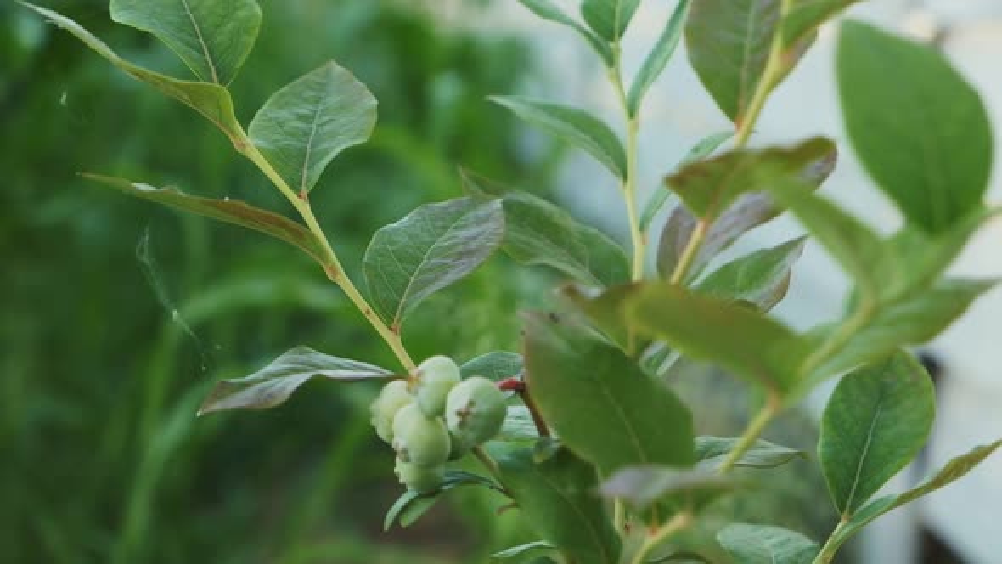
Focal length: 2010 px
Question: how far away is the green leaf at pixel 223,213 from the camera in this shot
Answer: 29.6 cm

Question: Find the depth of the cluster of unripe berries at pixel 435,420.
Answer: 27.7 cm

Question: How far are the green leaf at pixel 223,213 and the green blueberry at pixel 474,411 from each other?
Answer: 5.3 cm

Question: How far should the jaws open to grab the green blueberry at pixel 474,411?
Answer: 1.0 cm

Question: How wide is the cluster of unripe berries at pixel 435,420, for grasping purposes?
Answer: 1.6 cm

